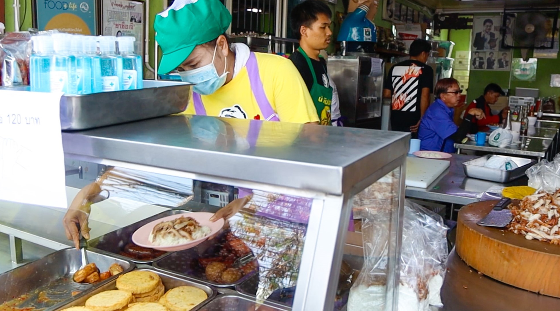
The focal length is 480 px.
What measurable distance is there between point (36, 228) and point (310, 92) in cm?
219

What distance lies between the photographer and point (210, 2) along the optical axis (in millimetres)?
1899

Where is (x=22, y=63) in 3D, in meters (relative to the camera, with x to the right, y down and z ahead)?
(-0.70, -0.25, 1.26)

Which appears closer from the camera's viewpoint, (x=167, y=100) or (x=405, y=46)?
(x=167, y=100)

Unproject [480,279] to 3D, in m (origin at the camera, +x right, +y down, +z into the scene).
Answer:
(0.67, 0.41, 1.63)

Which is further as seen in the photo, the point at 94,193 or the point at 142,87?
the point at 94,193

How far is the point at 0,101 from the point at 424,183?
2147 mm

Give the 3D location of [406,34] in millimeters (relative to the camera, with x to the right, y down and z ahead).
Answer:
(2669, -2563, 10039)

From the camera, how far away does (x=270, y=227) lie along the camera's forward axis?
1.34 metres

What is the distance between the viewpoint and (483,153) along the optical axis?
218 inches

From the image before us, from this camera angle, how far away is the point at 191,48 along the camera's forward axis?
1.89m

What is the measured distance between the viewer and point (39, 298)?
1.43 metres

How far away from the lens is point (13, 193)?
3.38 ft

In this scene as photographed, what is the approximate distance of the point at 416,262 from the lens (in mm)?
1323

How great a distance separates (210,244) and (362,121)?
18.3 ft

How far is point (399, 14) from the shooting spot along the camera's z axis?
9.94 metres

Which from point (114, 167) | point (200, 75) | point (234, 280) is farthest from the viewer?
point (200, 75)

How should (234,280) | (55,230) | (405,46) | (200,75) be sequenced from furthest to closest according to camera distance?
1. (405,46)
2. (200,75)
3. (55,230)
4. (234,280)

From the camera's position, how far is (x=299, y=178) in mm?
762

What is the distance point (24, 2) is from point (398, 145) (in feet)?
9.72

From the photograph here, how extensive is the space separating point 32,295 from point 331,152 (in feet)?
3.72

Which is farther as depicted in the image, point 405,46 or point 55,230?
point 405,46

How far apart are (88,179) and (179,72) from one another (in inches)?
30.8
